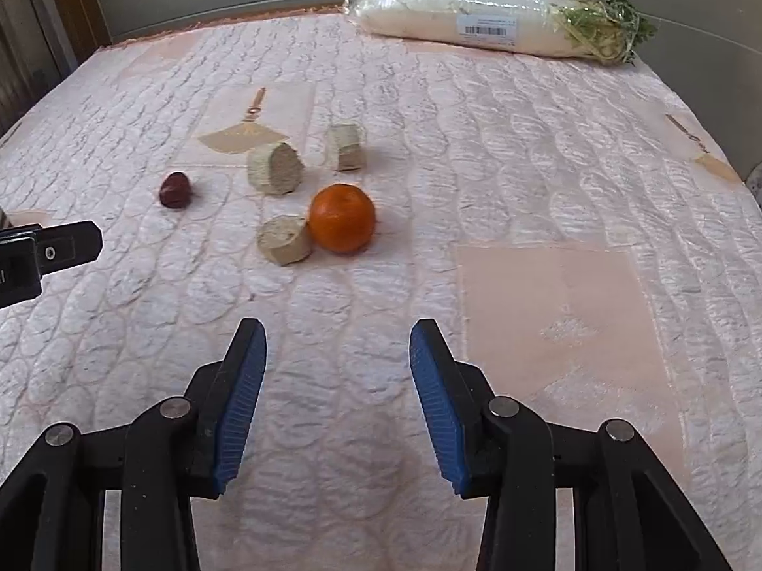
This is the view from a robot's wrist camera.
Operator: width of the orange? In mm, please. Write numbers in words.
Robot: thirty-three millimetres
Operator: Which one is more in the foreground, the plastic-wrapped white radish or the orange?
Robot: the orange
